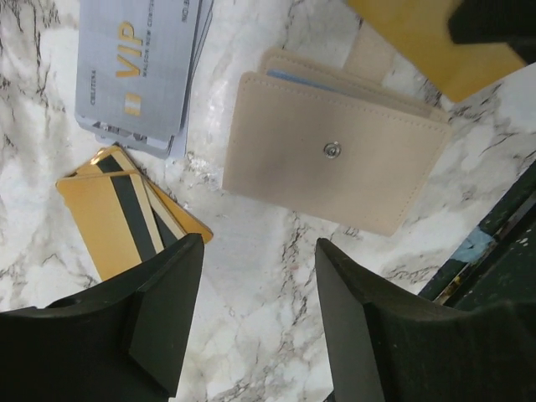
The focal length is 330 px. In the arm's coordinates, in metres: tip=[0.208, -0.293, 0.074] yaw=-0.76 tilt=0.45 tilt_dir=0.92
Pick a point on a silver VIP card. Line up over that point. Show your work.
Silver VIP card: pixel (135, 43)
Spot straight below the gripper: (262, 208)
Gap right in the picture ≈ -0.064 m
Gap up in the picture ≈ 0.086 m
Picture right, in the arm's axes = (cos(yaw), sin(yaw)) = (cos(-0.76), sin(-0.76)) = (0.725, -0.689)
Picture up, in the arm's axes = (-sin(yaw), cos(yaw)) = (0.689, 0.725)
Move = gap right * picture right + gap up * picture up = -0.064 * (0.725, -0.689) + 0.086 * (0.689, 0.725) = (0.013, 0.106) m
Target = tip + move = (0.208, -0.293) + (0.013, 0.106) = (0.221, -0.187) m
Distance to move = sqrt(0.013^2 + 0.106^2) = 0.107 m
Lined up before moving (within 0.02 m)? 0.107 >= 0.02, so no
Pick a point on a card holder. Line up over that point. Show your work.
Card holder: pixel (365, 188)
Spot straight below the gripper: (262, 208)
Gap right in the picture ≈ 0.056 m
Gap up in the picture ≈ 0.014 m
Picture right, in the arm's axes = (cos(yaw), sin(yaw)) = (cos(-0.76), sin(-0.76)) = (0.725, -0.689)
Picture up, in the arm's axes = (-sin(yaw), cos(yaw)) = (0.689, 0.725)
Move = gap right * picture right + gap up * picture up = 0.056 * (0.725, -0.689) + 0.014 * (0.689, 0.725) = (0.050, -0.028) m
Target = tip + move = (0.208, -0.293) + (0.050, -0.028) = (0.258, -0.321) m
Distance to move = sqrt(0.050^2 + (-0.028)^2) = 0.057 m
Lined up before moving (within 0.02 m)? 0.057 >= 0.02, so no
